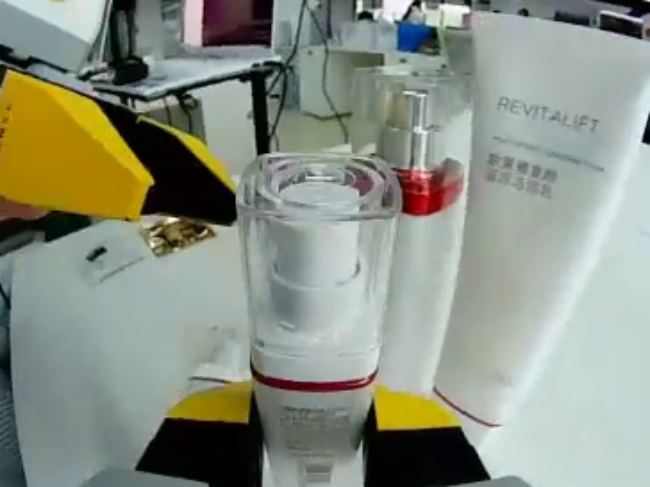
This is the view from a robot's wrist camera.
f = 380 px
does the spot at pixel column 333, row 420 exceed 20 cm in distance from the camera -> No
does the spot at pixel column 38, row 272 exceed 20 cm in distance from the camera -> Yes
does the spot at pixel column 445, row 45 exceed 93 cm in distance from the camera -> Yes
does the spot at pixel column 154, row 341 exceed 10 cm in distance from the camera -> Yes
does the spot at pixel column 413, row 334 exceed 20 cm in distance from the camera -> No
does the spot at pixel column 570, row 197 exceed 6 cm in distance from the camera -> Yes
